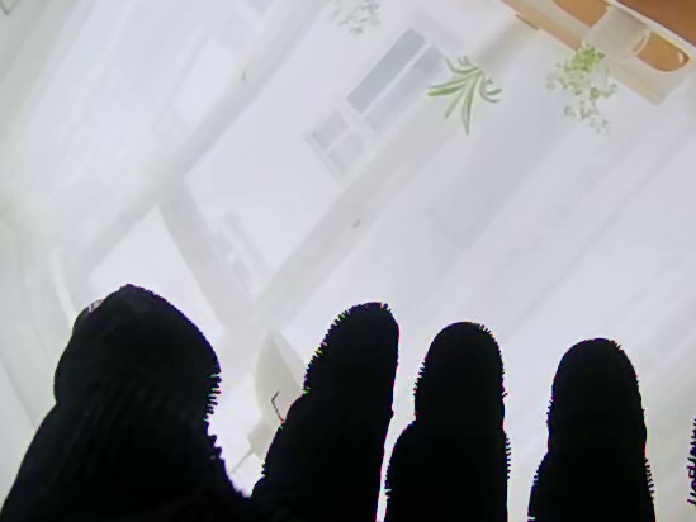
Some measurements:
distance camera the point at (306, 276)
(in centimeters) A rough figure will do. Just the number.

65

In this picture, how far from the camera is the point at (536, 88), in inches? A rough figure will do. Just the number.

22

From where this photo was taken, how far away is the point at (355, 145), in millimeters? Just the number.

658

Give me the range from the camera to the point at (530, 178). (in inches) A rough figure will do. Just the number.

21

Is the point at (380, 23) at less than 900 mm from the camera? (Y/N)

Y

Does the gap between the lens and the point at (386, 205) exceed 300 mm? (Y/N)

Y

